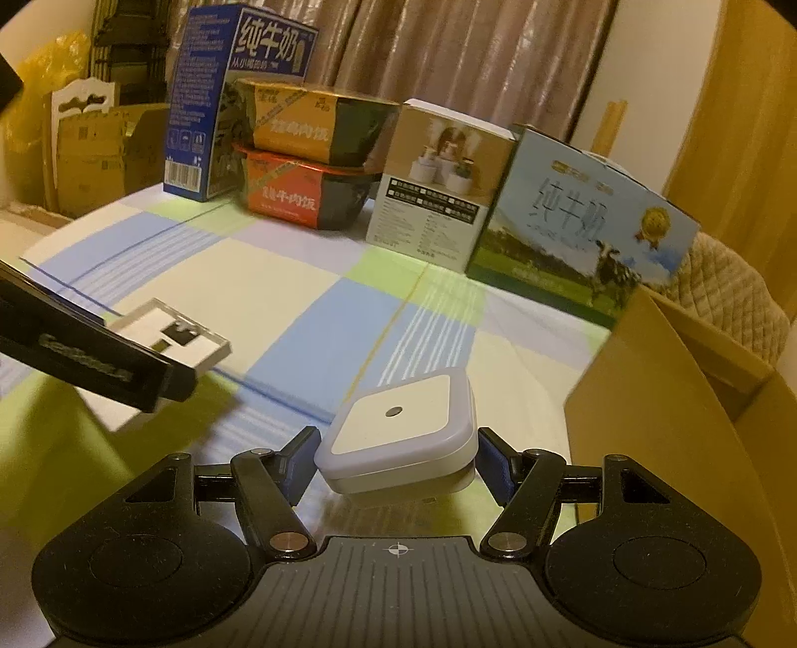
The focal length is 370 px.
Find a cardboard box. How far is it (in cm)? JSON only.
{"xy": [574, 233], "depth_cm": 39.5}
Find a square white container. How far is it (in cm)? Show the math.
Pixel: (377, 455)
Opposite edges: (315, 461), (476, 424)
Size in pixels = √((476 − 315)² + (461 − 424)²) = 165 px
True size ≈ 5.5 cm
Distance = focal length × true size ÷ size in pixels = 370 × 5.5 ÷ 165 = 12.3 cm
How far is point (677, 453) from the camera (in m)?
0.14
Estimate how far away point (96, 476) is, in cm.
14.4
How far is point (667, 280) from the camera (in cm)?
40.2
